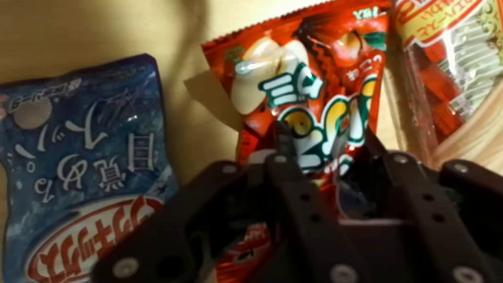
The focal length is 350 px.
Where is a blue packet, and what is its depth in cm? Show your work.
Position in the image: (85, 154)
Opposite edges: (7, 187), (168, 160)
Span in pixels = sqrt((168 - 7)^2 + (187 - 160)^2) = 163 px
Actual span ≈ 7.3 cm
Distance = focal length * actual span / span in pixels = 350 * 7.3 / 163 = 15.7 cm
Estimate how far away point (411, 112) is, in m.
0.19
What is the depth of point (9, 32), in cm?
17.2
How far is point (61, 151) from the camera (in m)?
0.16
